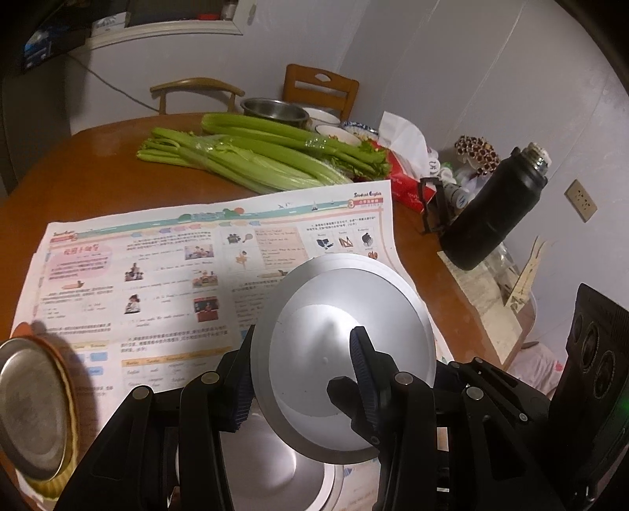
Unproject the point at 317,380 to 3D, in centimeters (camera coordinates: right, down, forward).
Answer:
(0.4, 6.9, 13.9)

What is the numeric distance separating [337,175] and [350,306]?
242mm

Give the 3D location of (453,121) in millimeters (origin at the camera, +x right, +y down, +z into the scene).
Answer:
(552, -571, 687)

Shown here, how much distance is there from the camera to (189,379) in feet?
0.595

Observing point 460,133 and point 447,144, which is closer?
point 460,133

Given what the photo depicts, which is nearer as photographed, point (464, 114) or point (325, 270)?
point (325, 270)

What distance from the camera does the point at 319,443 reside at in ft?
0.291

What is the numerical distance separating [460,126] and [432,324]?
81.5cm

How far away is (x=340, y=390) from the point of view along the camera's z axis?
0.354 feet

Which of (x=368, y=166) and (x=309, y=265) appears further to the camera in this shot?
(x=368, y=166)

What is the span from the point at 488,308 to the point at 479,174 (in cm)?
45.3

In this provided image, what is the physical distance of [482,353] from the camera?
0.314 m

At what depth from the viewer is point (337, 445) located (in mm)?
92

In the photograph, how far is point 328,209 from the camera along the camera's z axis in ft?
1.151

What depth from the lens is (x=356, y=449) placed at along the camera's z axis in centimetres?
8.8

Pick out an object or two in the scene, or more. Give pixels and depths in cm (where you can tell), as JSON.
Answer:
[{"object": "newspaper", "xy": [177, 275], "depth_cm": 23.7}, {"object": "yellow dish", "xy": [54, 487]}, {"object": "silver metal plate", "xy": [337, 353], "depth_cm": 15.0}, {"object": "black flask", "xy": [495, 208], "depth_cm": 32.6}, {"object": "steel bowl", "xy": [274, 110], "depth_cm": 51.3}, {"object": "round wooden table", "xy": [79, 168]}]

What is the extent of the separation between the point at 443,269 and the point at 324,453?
41.0cm

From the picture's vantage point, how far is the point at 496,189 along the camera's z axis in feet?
1.029
